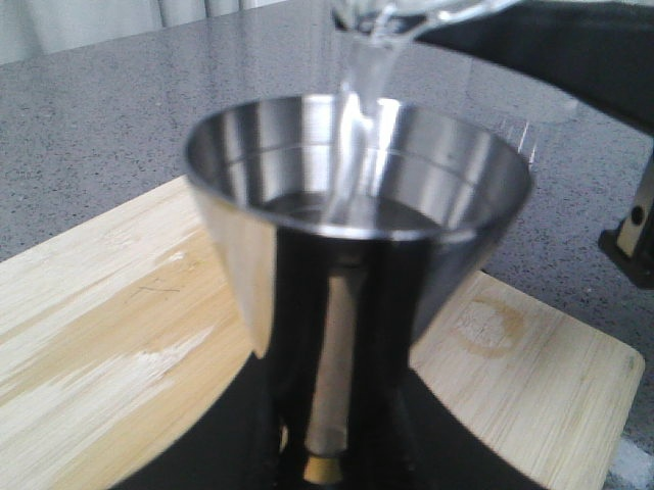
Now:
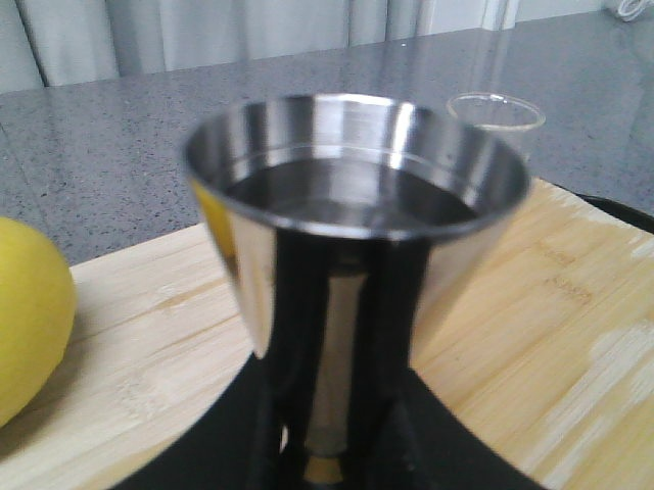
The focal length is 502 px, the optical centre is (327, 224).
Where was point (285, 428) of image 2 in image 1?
on the gripper
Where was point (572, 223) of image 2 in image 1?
hidden
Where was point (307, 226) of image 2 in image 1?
moved
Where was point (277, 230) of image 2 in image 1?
moved
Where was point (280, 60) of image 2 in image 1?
[79, 50]
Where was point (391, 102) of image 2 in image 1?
moved
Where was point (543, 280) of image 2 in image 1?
hidden
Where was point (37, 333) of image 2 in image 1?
out of view
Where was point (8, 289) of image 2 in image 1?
out of view
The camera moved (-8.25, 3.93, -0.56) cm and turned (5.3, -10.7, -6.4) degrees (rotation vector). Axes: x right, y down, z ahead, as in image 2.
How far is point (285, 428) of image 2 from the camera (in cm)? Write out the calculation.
Match in image 1: it moves with the camera, so can't triangulate
Depth by eye ≈ 7.7 cm
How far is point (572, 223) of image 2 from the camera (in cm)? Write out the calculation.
Match in image 1: hidden, so can't triangulate
Depth by eye ≈ 29.1 cm
